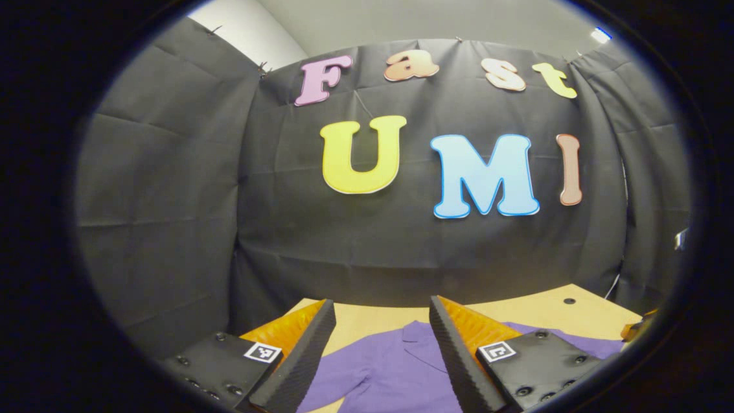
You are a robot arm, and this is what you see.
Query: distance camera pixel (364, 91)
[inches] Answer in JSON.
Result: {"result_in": 32.8}
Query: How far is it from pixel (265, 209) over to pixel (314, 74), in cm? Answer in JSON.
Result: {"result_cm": 88.2}
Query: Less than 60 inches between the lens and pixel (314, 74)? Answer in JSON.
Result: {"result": true}
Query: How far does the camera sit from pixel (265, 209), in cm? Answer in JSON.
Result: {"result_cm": 88.5}
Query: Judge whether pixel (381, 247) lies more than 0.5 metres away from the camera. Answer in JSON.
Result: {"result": true}
